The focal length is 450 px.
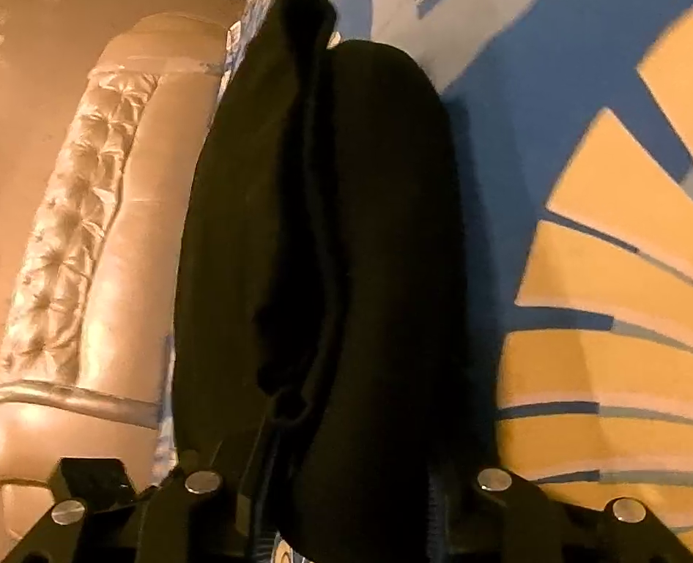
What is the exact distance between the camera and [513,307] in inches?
3.90

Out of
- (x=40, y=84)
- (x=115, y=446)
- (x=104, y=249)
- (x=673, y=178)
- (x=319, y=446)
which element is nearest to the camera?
(x=673, y=178)

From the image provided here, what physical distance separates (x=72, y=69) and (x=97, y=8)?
493 mm

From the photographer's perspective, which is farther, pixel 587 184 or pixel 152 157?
pixel 152 157

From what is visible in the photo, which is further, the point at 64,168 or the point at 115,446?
the point at 64,168

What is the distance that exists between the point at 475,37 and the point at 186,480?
146 millimetres

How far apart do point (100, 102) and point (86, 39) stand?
68.5cm

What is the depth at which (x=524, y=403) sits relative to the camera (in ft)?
0.29

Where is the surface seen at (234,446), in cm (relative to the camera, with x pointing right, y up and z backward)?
(-2.4, -3.6, -9.1)

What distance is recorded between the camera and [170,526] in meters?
0.06

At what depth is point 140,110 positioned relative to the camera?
1443 mm

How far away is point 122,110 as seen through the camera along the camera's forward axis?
1.44 meters

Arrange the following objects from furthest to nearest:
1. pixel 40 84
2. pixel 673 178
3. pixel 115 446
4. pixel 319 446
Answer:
pixel 40 84, pixel 115 446, pixel 319 446, pixel 673 178

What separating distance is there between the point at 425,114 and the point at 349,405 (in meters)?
0.08

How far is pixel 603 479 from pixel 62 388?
129.3cm

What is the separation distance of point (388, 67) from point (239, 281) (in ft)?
0.24

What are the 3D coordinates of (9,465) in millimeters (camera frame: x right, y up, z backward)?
(-970, -529, -943)

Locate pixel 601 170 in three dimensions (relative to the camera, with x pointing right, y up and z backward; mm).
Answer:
(52, 23, -79)

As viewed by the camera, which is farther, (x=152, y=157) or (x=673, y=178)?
(x=152, y=157)

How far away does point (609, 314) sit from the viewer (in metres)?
0.07

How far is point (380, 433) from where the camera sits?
0.09m

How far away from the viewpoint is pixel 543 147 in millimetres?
95

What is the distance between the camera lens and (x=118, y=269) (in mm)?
1205
